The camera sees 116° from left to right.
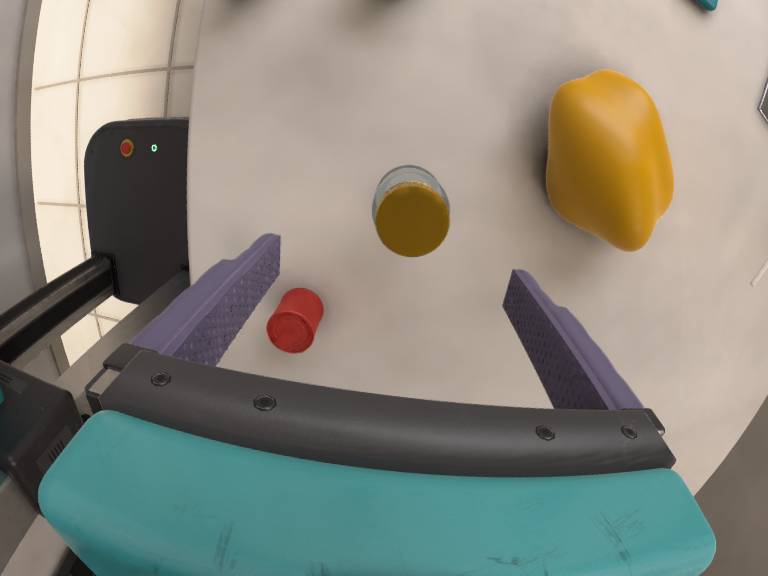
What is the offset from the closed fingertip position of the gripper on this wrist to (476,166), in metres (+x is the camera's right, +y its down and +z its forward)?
(0.083, -0.108, 0.139)

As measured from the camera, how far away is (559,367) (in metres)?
0.14

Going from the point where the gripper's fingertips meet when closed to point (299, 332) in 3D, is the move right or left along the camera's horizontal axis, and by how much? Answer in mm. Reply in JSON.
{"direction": "left", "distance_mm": 90}

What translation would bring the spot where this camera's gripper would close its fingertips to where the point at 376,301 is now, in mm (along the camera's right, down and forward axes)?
(-14, 24, 202)

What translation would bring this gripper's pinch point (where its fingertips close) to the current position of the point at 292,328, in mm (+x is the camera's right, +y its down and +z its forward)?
(-97, 49, 161)

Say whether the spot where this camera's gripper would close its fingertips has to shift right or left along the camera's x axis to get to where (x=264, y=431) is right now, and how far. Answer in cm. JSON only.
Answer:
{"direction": "left", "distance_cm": 2.8}

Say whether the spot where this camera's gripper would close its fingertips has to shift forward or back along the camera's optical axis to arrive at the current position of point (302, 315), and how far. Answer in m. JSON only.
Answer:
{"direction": "forward", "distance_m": 0.151}

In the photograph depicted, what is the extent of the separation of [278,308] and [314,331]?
0.04 m

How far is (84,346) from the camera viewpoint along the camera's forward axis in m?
1.44

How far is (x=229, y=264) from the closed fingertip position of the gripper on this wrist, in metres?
0.09

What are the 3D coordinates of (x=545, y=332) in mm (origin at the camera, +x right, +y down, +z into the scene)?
(69, 19, 153)

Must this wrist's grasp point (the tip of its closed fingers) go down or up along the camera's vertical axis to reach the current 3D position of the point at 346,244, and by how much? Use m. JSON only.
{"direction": "up", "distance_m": 0.035}

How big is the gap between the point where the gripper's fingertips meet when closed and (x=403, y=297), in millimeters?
201

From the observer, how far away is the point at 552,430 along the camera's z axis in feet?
0.24

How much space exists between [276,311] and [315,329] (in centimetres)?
4.3

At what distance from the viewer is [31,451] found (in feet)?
1.06

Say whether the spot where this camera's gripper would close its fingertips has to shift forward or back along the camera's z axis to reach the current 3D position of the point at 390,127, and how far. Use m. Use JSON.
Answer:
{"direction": "forward", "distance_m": 0.128}

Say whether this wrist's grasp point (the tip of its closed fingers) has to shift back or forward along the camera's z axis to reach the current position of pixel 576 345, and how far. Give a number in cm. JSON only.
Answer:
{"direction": "back", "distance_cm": 7.7}

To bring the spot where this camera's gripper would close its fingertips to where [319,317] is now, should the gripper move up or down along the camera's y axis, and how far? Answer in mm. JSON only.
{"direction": "down", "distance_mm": 40}

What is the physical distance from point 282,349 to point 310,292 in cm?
6.9
